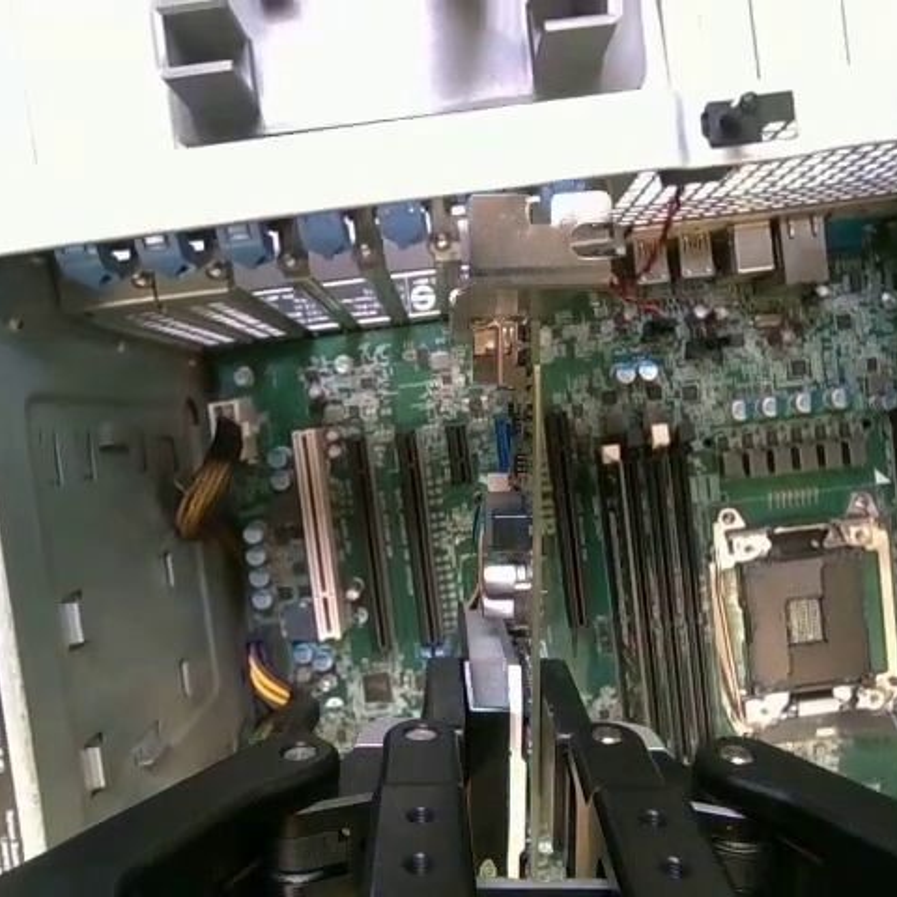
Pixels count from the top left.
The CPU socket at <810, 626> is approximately seven centimetres in width.
